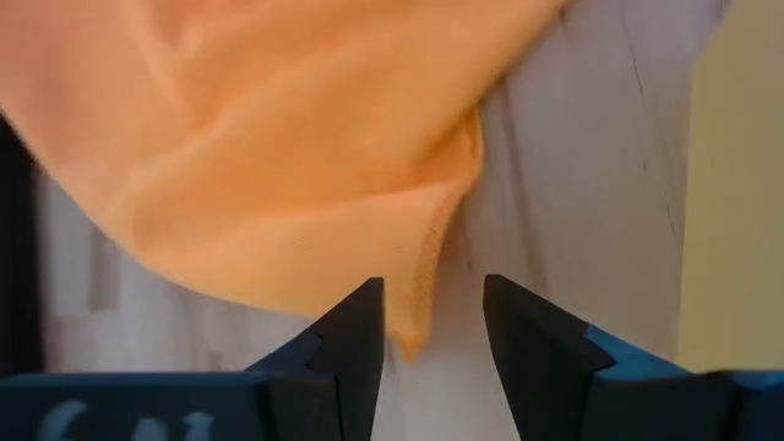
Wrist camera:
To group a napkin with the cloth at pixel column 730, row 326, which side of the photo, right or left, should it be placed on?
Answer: right
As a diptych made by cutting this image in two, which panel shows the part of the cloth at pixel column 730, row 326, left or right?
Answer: right
